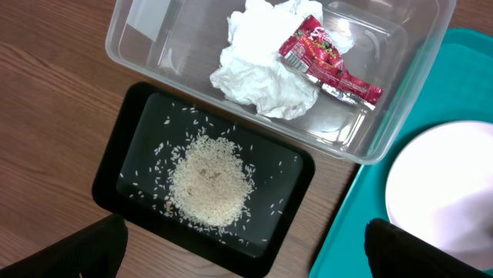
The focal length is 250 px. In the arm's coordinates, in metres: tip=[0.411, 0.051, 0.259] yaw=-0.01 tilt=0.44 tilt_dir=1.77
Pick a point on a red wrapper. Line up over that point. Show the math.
Red wrapper: at (309, 51)
Where the gripper would land: (264, 159)
Gap right in the picture ≈ 0.056 m
Gap up in the picture ≈ 0.141 m
Picture right, in the arm's axes = (cos(yaw), sin(yaw)) = (cos(-0.01), sin(-0.01)) = (1.000, -0.010)
Picture up, in the arm's axes = (-sin(yaw), cos(yaw)) = (0.010, 1.000)
Move = gap right × picture right + gap up × picture up = 0.056 × (1.000, -0.010) + 0.141 × (0.010, 1.000) = (0.057, 0.140) m
New position = tip + move = (0.411, 0.051) + (0.057, 0.140) = (0.468, 0.191) m
Distance to move = √(0.057² + 0.140²) = 0.151 m
Already lined up (within 0.02 m)? 0.151 ≥ 0.02, so no
